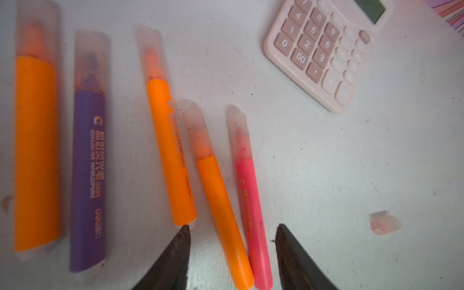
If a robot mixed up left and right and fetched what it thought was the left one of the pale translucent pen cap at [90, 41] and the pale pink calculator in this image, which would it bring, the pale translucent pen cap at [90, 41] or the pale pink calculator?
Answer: the pale pink calculator
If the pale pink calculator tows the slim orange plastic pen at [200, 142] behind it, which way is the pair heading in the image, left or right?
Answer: right
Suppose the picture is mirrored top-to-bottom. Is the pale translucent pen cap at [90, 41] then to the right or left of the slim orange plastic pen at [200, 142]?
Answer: left
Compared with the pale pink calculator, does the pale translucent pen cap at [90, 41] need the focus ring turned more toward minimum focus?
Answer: yes
